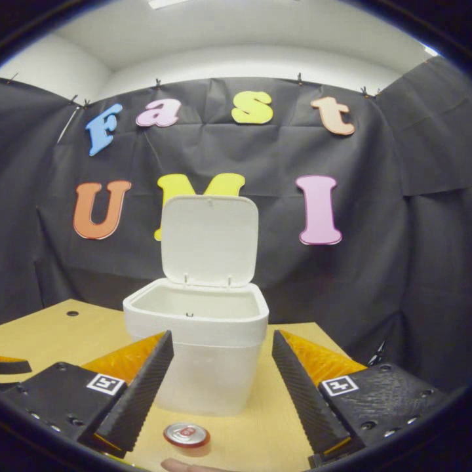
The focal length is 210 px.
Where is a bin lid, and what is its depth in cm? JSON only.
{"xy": [208, 221], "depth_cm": 41.2}
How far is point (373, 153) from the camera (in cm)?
68.2
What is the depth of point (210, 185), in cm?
80.2
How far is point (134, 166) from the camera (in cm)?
83.3
